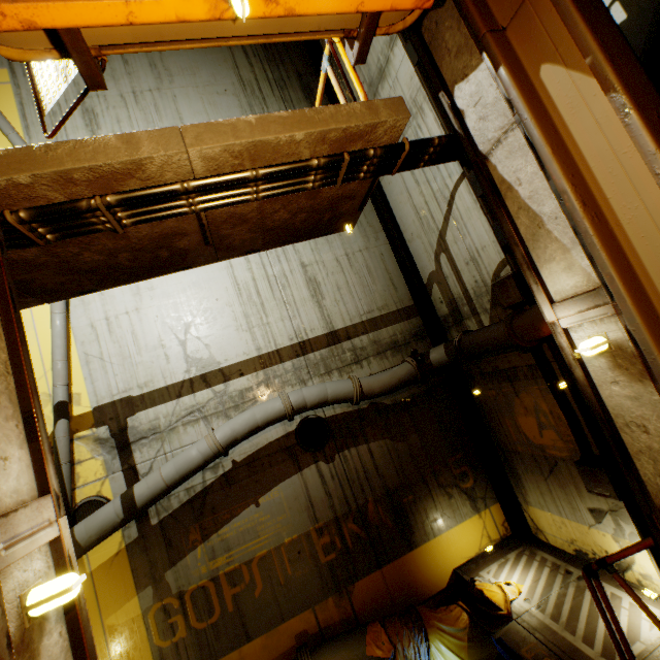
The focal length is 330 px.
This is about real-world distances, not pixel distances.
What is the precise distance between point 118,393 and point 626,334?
835 centimetres

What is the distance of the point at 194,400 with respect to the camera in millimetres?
7434

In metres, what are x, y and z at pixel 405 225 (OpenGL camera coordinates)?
(2.01, 2.77, -8.74)

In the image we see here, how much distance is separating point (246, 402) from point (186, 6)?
697 centimetres

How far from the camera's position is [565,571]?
253 inches

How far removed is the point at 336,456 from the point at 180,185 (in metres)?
6.67

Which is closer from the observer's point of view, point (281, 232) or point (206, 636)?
point (281, 232)

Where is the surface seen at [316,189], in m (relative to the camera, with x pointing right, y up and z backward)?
(-0.15, 1.49, -3.49)

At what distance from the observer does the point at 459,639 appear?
249 inches

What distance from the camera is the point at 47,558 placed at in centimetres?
161

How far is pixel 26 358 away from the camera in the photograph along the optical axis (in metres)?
1.83

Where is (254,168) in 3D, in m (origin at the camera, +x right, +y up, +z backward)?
(-0.68, 1.44, -2.94)

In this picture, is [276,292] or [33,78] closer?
[33,78]

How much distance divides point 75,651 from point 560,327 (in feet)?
11.6

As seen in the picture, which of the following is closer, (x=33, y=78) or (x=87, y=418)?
(x=33, y=78)

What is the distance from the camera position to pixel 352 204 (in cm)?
420

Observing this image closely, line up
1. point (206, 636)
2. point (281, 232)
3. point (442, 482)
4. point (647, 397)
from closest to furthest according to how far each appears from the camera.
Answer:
1. point (647, 397)
2. point (281, 232)
3. point (206, 636)
4. point (442, 482)

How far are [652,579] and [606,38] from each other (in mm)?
7634

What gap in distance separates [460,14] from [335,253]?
256 inches

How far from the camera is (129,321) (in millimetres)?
7551

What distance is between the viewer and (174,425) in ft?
23.8

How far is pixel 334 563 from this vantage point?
23.7 feet

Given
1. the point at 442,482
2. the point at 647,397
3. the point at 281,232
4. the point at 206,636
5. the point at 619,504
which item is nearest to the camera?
the point at 647,397
